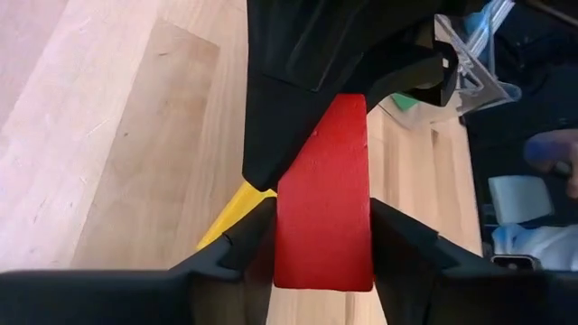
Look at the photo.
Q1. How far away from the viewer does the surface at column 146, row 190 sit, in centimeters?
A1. 17.4

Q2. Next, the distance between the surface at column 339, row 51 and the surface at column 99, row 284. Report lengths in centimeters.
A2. 7.5

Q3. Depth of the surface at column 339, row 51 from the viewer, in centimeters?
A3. 8.1

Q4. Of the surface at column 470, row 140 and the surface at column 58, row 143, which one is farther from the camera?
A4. surface at column 470, row 140

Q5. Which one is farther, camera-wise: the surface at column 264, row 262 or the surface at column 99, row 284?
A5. surface at column 264, row 262

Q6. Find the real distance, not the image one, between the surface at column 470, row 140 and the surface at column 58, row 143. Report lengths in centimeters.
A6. 48.5

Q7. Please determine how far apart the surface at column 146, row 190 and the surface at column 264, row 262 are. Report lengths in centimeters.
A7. 12.5

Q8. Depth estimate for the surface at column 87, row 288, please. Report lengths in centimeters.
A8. 3.5

